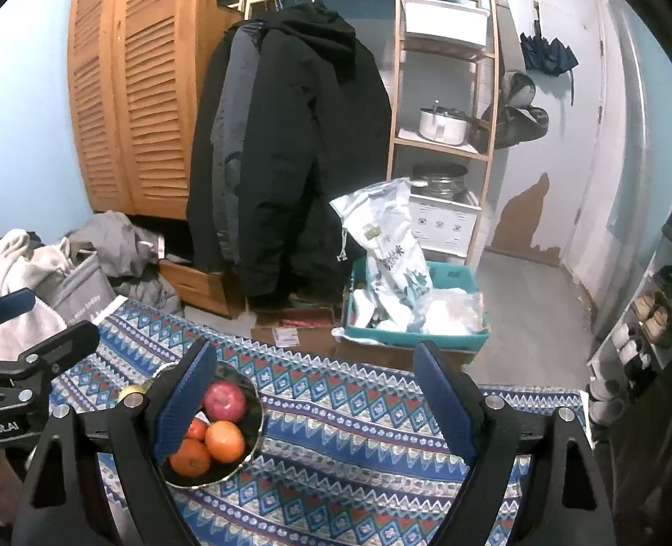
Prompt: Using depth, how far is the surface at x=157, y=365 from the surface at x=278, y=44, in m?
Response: about 0.738 metres

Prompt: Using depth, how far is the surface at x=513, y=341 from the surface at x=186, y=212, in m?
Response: about 1.313 metres

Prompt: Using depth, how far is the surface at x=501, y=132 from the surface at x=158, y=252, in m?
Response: about 1.282 metres

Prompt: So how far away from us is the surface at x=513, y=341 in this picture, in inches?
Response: about 40.1 inches

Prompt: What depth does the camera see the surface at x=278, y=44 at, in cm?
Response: about 46.6 centimetres

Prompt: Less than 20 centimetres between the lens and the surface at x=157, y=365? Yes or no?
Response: no

